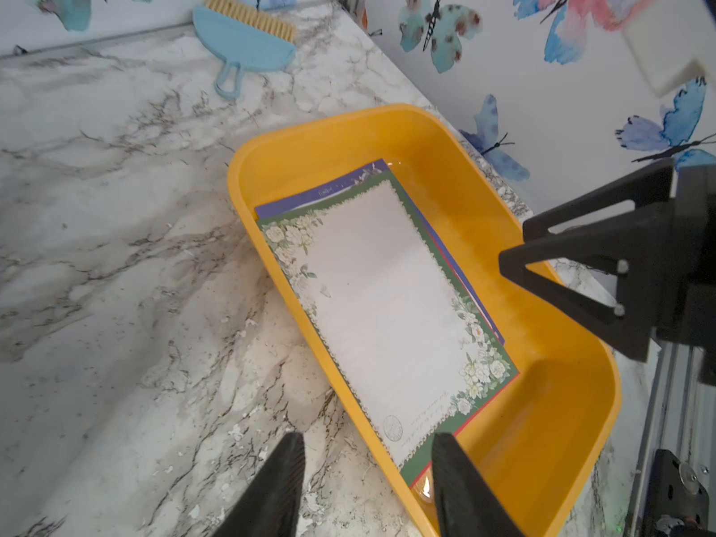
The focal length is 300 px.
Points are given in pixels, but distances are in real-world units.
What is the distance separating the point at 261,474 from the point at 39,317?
243 mm

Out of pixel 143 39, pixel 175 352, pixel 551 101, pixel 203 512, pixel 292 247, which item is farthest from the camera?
pixel 551 101

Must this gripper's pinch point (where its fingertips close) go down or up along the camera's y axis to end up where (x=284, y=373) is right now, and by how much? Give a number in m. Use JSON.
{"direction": "down", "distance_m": 0.030}

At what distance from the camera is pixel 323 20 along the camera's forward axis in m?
0.46

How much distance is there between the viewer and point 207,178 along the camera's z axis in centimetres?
29.6

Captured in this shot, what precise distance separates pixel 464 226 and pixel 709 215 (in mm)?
232

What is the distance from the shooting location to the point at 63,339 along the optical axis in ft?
0.70

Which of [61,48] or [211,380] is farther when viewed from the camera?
[61,48]

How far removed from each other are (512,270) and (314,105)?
1.064ft

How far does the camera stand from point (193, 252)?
0.868 feet

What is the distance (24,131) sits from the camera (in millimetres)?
260

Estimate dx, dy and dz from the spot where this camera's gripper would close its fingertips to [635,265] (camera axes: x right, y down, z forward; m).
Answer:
(0.105, -0.053, 0.020)

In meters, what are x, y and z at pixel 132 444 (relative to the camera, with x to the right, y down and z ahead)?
(-0.151, 0.110, 0.203)

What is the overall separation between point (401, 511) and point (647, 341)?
0.699 ft

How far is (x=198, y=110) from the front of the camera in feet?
1.06

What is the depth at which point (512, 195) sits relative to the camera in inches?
17.63

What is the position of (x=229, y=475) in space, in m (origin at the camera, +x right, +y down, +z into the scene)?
(-0.091, 0.137, 0.213)

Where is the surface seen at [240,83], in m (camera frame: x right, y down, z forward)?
(-0.136, -0.200, 0.354)

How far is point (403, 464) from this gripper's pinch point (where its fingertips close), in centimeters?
18.3

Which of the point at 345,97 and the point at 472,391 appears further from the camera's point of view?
the point at 345,97

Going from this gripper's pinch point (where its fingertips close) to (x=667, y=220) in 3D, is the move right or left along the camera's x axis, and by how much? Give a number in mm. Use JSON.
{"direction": "right", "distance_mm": 111}

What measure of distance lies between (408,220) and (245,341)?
0.685 ft

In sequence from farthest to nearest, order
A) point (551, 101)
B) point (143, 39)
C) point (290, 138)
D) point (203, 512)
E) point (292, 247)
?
point (551, 101) → point (143, 39) → point (292, 247) → point (290, 138) → point (203, 512)

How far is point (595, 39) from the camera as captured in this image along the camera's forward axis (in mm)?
365

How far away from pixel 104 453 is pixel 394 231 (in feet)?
0.95

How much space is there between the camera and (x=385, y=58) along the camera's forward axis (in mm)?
472

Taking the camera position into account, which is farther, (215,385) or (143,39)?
(143,39)
